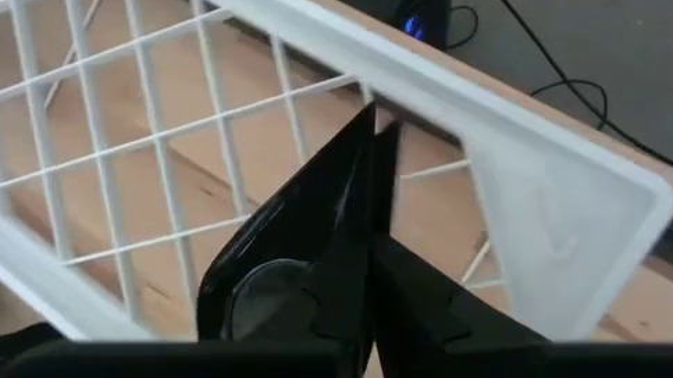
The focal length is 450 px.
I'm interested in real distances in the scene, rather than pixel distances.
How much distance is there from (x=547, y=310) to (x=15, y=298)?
383mm

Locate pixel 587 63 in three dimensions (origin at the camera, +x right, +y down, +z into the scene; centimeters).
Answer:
(58.4, -29.3, 105.0)

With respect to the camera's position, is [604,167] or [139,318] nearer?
[604,167]

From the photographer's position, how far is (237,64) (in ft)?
1.044

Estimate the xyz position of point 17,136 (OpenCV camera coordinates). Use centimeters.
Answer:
(-26.7, -4.4, 36.6)

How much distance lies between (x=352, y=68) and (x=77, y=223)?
0.301 m

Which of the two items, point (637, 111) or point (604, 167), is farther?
point (637, 111)

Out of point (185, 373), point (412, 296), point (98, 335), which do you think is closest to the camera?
point (185, 373)

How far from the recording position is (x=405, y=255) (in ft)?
0.302

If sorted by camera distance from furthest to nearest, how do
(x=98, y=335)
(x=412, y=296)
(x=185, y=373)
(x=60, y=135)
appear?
(x=60, y=135) → (x=98, y=335) → (x=412, y=296) → (x=185, y=373)

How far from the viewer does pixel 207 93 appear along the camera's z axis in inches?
12.74

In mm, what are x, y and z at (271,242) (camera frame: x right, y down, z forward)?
(-17, 14, 116)

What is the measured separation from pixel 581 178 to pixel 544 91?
1.055 m

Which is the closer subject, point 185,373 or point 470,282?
point 185,373

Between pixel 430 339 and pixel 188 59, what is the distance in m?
0.314

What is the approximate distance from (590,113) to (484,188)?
3.528 feet

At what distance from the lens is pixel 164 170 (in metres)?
0.173

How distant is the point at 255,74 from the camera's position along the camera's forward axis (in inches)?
12.40

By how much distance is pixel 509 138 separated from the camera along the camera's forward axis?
132mm

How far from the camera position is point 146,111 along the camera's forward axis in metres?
0.337

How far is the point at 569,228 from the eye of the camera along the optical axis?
13.0 centimetres

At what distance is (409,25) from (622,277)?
62.5cm

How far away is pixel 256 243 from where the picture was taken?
0.381 ft
